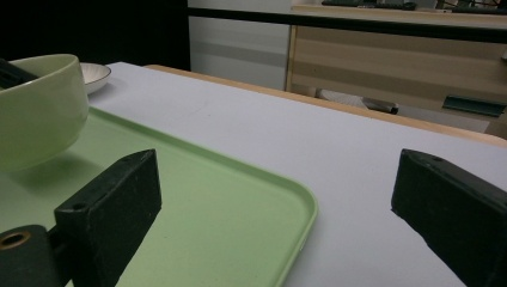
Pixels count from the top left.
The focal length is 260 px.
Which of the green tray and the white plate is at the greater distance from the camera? the white plate
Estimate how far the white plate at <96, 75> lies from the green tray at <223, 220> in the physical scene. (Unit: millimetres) 440 mm
